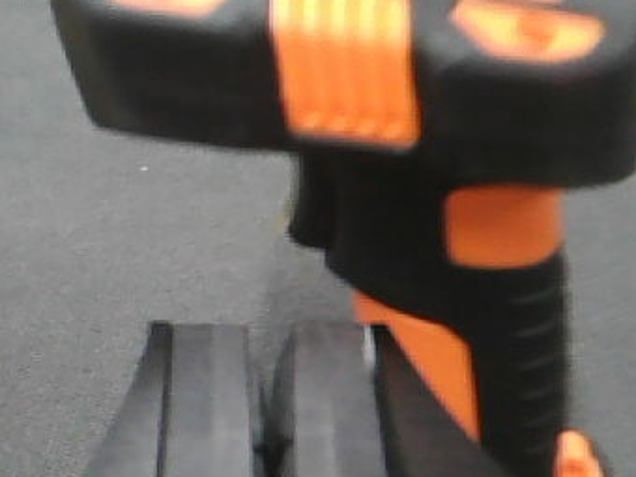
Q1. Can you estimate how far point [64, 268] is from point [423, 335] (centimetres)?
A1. I get 21.9 centimetres.

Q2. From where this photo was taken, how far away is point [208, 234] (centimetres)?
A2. Maybe 38.0 centimetres.

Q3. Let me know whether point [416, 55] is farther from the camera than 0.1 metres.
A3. Yes

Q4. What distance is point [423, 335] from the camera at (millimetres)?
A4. Close to 191 millimetres.

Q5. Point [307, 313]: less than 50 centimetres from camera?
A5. Yes

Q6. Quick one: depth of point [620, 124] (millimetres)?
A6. That's 147 millimetres.

